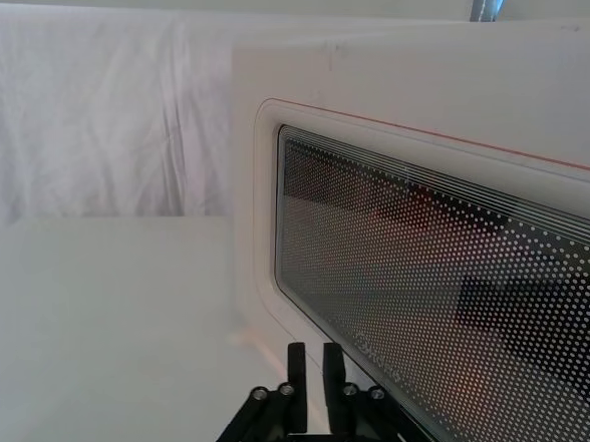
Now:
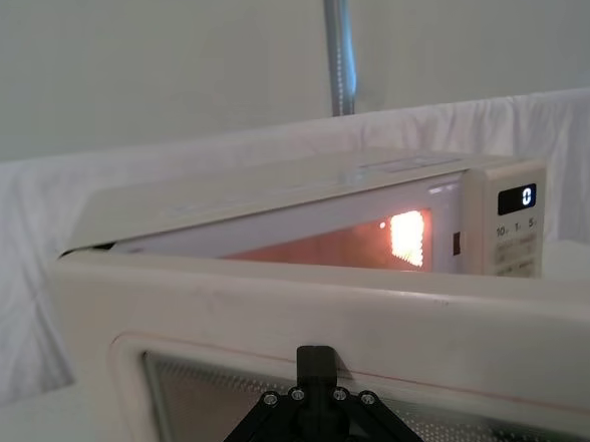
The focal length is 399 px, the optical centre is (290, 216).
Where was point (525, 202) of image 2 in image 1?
out of view
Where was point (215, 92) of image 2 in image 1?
out of view
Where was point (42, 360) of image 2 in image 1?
[164, 194]
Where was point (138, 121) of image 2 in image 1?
[274, 5]
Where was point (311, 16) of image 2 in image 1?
out of view
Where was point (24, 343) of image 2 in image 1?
[153, 175]
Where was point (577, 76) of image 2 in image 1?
out of view
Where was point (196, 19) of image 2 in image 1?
out of view
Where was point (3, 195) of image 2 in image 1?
[159, 38]
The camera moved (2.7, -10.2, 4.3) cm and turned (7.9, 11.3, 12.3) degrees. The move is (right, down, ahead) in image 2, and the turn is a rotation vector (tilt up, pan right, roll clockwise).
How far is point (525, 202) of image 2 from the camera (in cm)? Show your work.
Same point in image 1: out of view, so can't triangulate
Depth by eye: about 39.1 cm
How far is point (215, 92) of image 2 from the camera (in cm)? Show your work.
Same point in image 1: out of view, so can't triangulate
Depth by eye: about 85.6 cm
